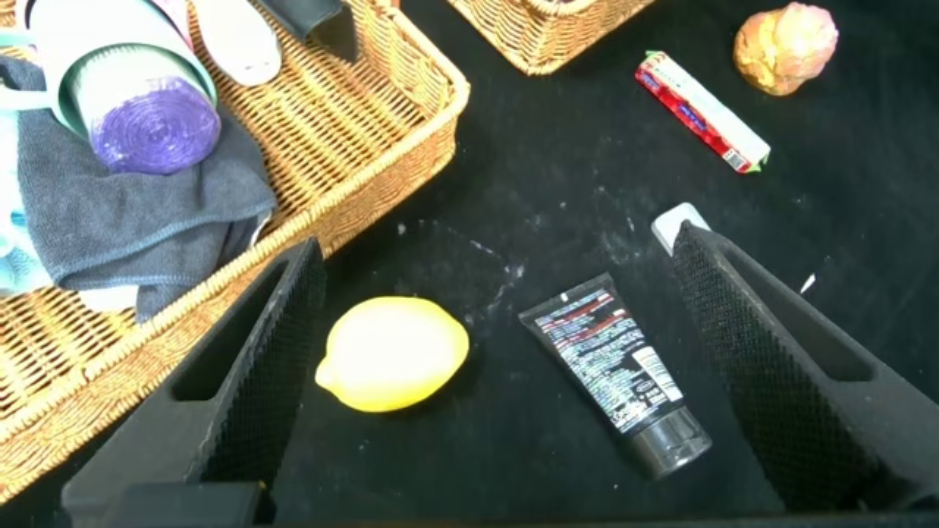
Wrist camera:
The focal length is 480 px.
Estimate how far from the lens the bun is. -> 0.399 m.
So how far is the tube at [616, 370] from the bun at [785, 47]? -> 0.325 m.
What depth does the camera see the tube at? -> 0.296 m.
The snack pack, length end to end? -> 0.131 m.
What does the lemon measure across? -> 0.068 m.
